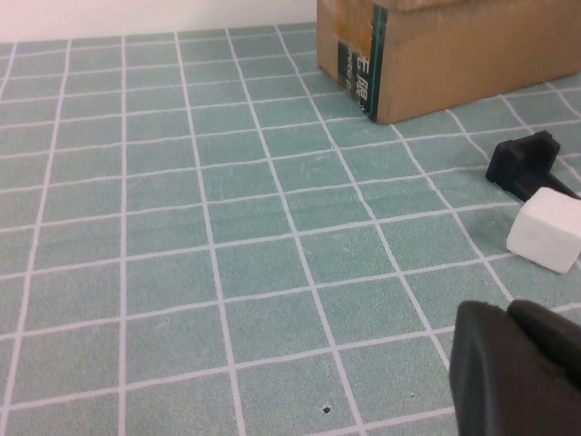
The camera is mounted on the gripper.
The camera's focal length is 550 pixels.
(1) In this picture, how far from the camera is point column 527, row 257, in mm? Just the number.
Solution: 301
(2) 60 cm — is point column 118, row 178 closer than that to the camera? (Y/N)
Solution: Y
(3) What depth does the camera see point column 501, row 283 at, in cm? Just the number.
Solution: 29.1
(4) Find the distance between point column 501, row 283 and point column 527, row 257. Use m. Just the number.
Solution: 0.024
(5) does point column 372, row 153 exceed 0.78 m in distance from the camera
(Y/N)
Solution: N
